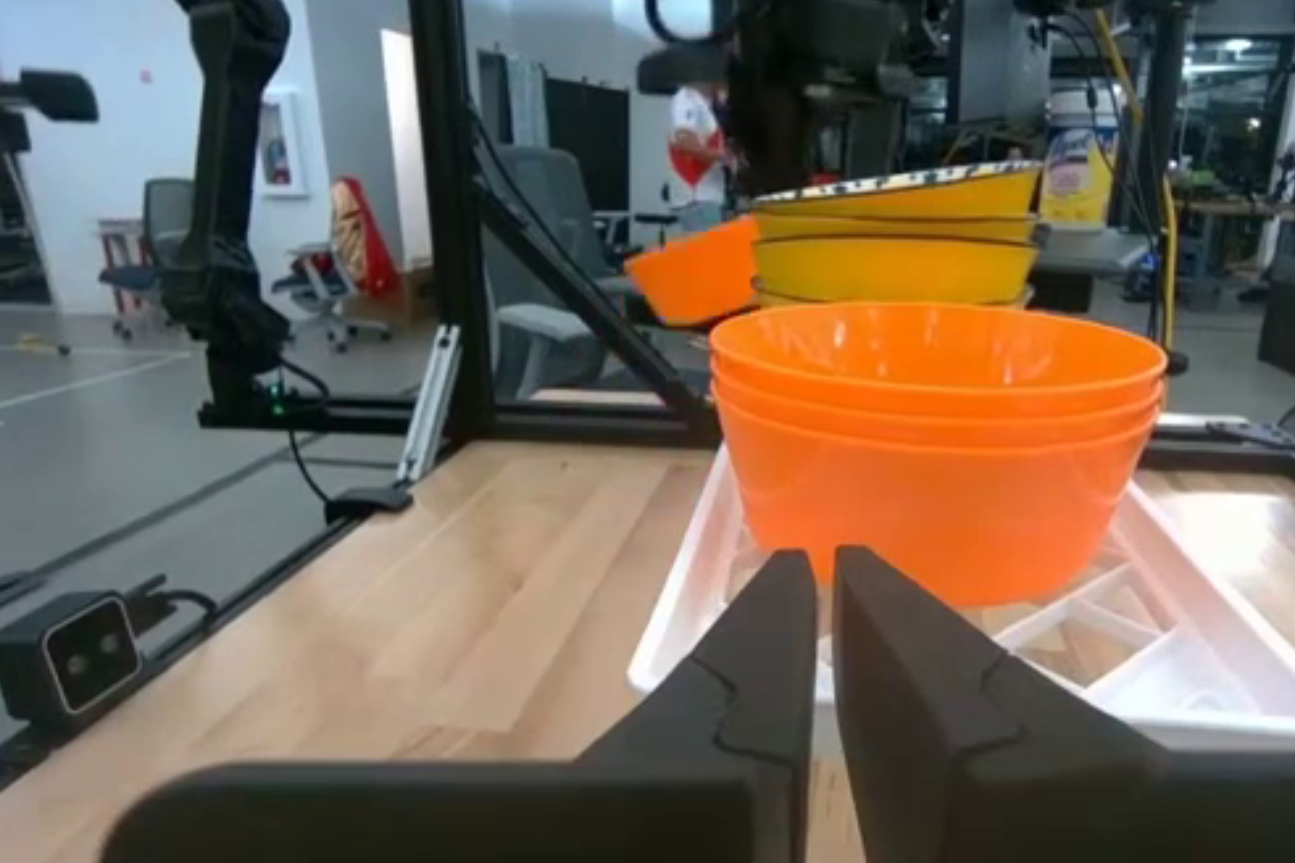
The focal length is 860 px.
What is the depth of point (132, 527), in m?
2.64
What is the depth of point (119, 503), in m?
2.84
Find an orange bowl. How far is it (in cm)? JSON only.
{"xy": [980, 519], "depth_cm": 19.0}
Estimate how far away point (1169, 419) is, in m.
0.83
